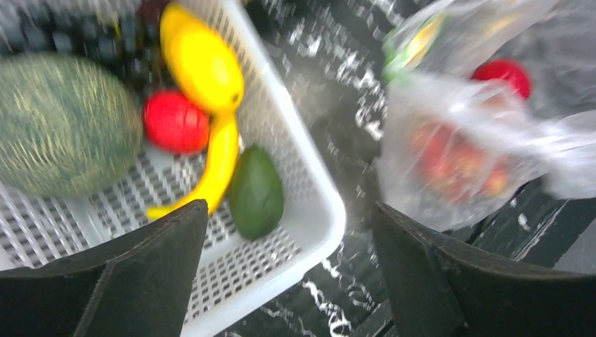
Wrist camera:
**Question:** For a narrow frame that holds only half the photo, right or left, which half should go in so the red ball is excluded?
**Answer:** right

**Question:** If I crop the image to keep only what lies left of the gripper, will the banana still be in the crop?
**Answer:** yes

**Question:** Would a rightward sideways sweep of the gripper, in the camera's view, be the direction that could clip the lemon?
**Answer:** no

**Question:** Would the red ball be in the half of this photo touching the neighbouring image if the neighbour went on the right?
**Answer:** no

